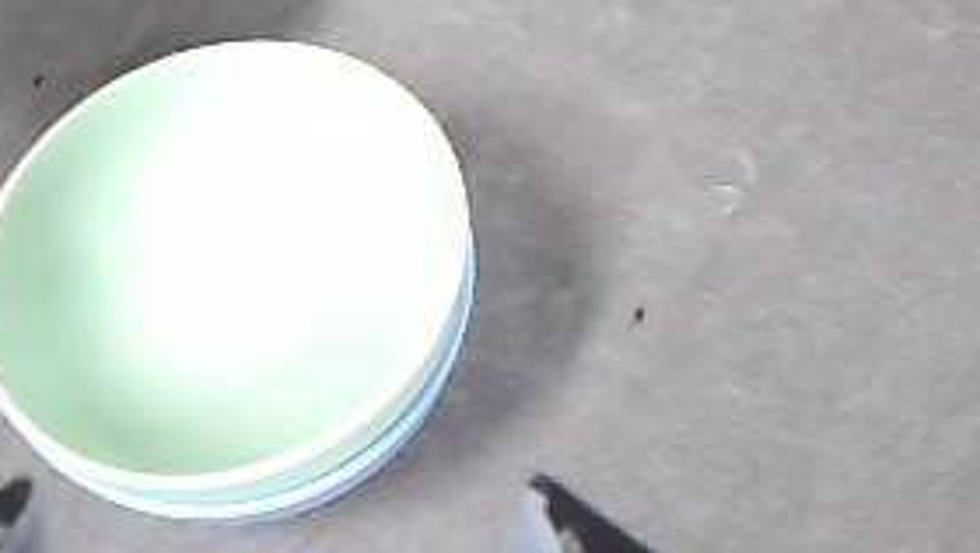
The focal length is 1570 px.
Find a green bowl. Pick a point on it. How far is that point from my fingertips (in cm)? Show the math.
Where the fingertips would meet: at (281, 519), depth ≈ 13.4 cm
Green bowl: at (229, 253), depth ≈ 47.3 cm
Ahead = object depth − fingertip depth = 47.3 − 13.4 = 33.9 cm
Right of the fingertips ≈ -1.6 cm
Down from the fingertips ≈ -1.4 cm
Distance = √(ahead² + right² + down²) = √(33.9² + (-1.6)² + (-1.4)²) = 34.0 cm
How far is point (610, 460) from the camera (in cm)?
43.8
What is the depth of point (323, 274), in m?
0.463
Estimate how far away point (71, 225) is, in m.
0.460
